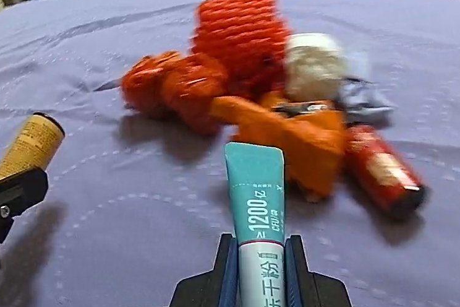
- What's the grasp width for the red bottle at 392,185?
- 2.3 centimetres
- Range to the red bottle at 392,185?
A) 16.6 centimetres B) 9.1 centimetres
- A
